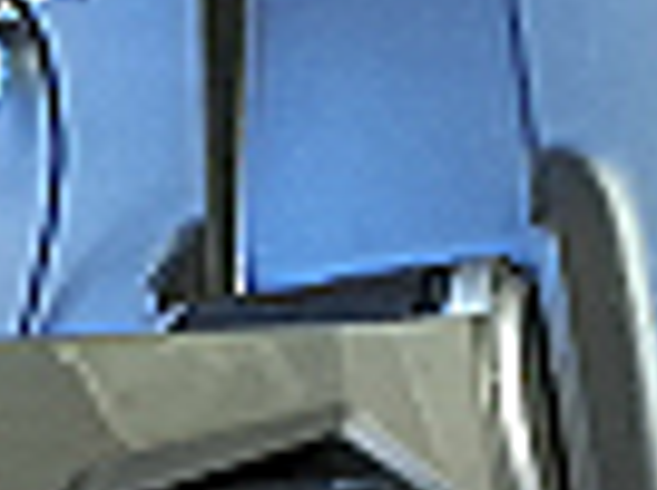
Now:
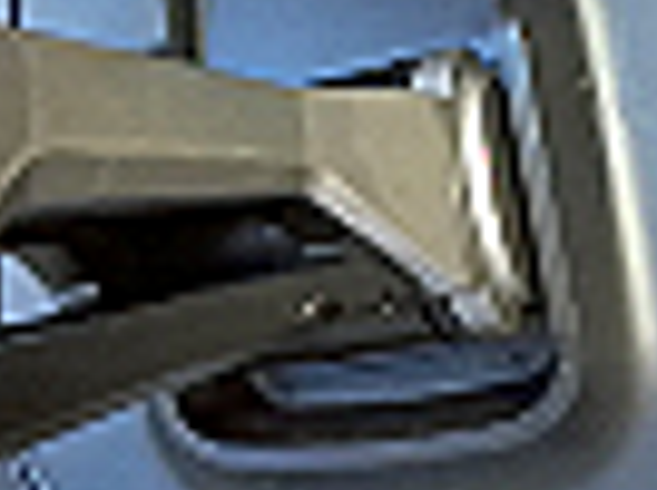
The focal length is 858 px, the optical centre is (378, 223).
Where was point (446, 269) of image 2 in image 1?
out of view
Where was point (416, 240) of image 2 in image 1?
[446, 474]
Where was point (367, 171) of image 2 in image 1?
[399, 406]
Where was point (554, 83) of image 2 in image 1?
[591, 294]
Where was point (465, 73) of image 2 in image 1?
[504, 282]
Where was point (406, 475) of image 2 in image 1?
out of view
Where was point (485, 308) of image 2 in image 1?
out of view
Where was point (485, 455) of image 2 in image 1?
out of view
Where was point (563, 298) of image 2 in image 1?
out of view
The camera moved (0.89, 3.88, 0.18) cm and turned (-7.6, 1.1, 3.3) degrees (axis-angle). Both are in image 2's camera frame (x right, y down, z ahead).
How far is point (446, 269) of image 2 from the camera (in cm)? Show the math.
Same point in image 1: out of view, so can't triangulate
Estimated depth ≈ 31.2 cm
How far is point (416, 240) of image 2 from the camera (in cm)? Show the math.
Same point in image 1: (446, 474)
Lens distortion: small
Corrected for the turn = (446, 474) rotated by (7.6, -1.1, -3.3) degrees = (438, 350)
Disparity in y = 350 - 240 = 110 px
Pixels from centre = 350 - 223 = 127 px
Depth = (focal length * move down - pixels from centre * move ahead) / disparity = (858 * 3.88 - 127 * 0.18) / 110 = (3329.04 - 22.86) / 110 = 3306.18 / 110 = 30.1 cm
